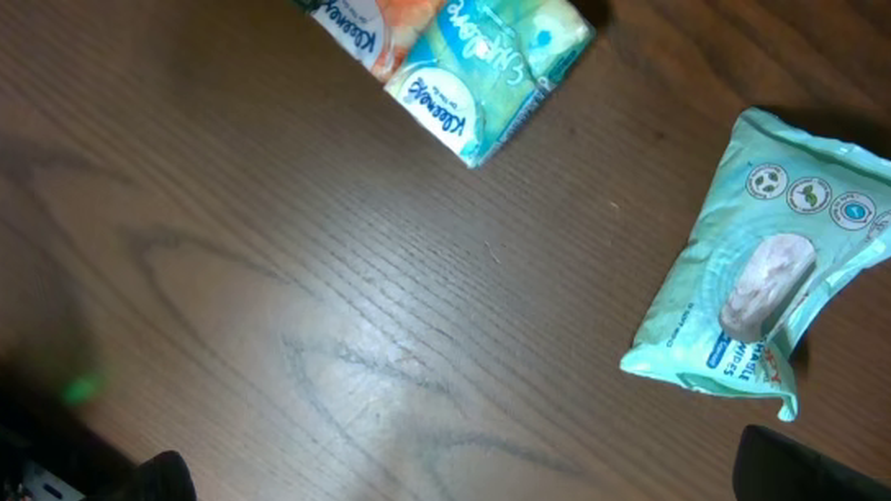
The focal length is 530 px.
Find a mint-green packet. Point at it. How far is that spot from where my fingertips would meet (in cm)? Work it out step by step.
Where the fingertips would meet: at (447, 487), depth ≈ 9.5 cm
Mint-green packet: at (801, 185), depth ≈ 20.1 cm
Ahead = object depth − fingertip depth = 20.1 − 9.5 = 10.6 cm
Right of the fingertips ≈ 13.4 cm
Down from the fingertips ≈ -7.5 cm
Distance = √(ahead² + right² + down²) = √(10.6² + 13.4² + (-7.5)²) = 18.7 cm
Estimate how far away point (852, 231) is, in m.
0.194
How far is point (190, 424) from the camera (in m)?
0.339
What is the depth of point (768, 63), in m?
0.214
